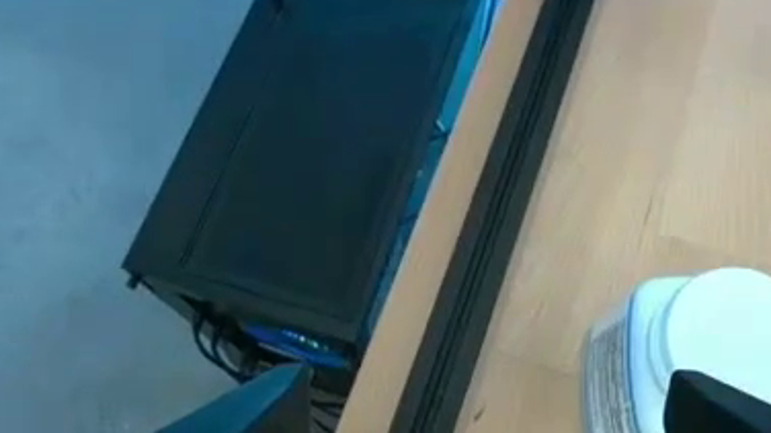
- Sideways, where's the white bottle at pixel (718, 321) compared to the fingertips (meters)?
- 0.060 meters to the right
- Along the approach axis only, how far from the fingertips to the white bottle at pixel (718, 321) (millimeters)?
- around 52 millimeters
